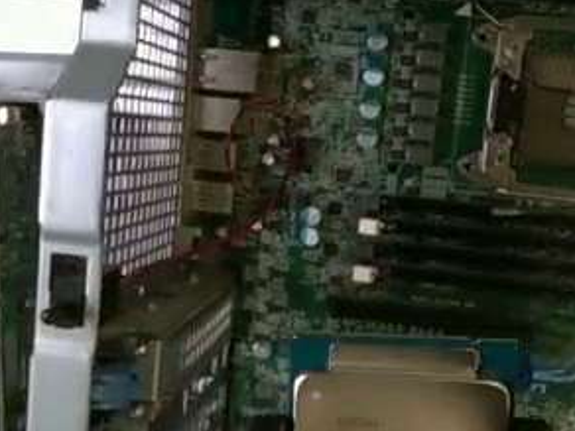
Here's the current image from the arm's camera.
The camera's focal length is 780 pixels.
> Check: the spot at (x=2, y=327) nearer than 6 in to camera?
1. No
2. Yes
1
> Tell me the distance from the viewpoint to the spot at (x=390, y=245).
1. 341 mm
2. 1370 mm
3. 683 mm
1
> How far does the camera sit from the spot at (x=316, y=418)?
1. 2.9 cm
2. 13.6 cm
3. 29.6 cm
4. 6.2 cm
2
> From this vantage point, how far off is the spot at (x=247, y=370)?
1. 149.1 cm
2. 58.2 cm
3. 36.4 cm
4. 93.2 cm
3
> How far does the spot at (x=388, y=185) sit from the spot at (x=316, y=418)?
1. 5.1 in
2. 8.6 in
2
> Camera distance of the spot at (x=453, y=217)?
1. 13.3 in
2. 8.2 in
1
